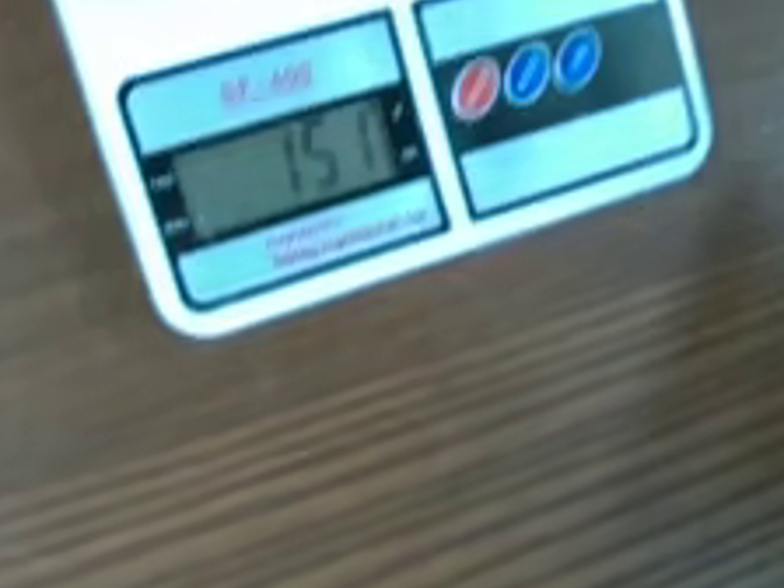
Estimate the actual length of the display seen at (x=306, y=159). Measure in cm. 5.0 cm.
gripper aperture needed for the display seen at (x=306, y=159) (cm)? 2.0 cm.
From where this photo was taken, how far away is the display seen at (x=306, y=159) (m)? 0.271 m.
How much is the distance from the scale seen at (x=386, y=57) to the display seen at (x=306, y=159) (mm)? 32 mm.
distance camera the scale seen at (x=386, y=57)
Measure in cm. 27.4 cm.
